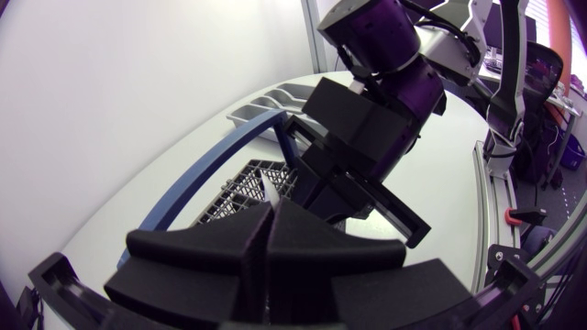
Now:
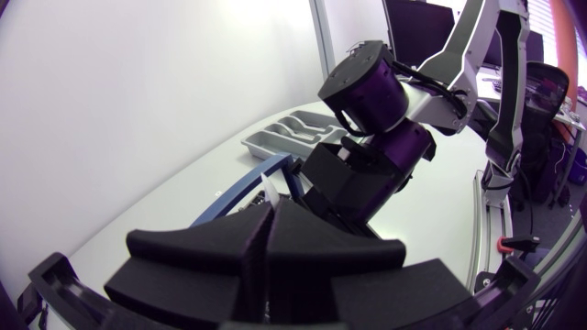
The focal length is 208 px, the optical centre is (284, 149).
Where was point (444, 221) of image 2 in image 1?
[447, 192]
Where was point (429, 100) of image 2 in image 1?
[442, 39]
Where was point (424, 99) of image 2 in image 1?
[437, 37]
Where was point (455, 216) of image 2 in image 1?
[458, 187]
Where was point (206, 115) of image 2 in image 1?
[190, 92]
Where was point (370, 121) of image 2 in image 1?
[377, 57]
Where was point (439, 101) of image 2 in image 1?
[453, 42]
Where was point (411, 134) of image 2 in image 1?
[424, 77]
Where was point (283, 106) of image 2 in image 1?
[270, 82]
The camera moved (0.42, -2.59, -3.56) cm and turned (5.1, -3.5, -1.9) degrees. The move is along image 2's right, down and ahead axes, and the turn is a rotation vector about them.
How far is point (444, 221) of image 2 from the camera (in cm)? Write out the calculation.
In image 1: (447, 192)
Lens distortion: too large to triangulate
Estimated depth ≈ 30.4 cm
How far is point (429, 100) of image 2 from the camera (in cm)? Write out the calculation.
In image 1: (442, 39)
Lens distortion: too large to triangulate
Estimated depth ≈ 13.6 cm
